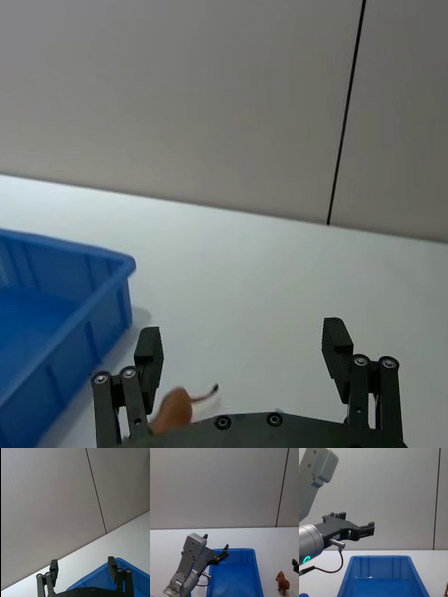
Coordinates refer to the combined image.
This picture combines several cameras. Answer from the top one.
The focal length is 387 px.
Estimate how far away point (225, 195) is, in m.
0.595
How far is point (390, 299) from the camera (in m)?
0.418
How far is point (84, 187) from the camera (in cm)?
66.1
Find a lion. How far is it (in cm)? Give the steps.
Position in the image: (176, 412)
Endpoints: (169, 392), (192, 415)
Apparent span = √((192 − 169)² + (415 − 392)²) = 33 px
Actual span ≈ 2.2 cm
Depth = focal length × actual span ÷ apparent span = 387 × 2.2 ÷ 33 = 25.8 cm
